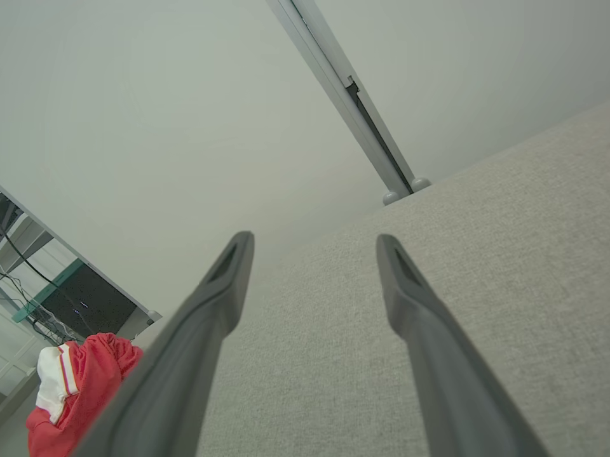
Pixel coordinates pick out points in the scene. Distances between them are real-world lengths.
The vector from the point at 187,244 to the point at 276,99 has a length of 20 in.
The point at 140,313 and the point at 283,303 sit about 77 in from each other.
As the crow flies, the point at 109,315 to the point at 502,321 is 92 in.
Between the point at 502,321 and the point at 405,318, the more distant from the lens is the point at 502,321.
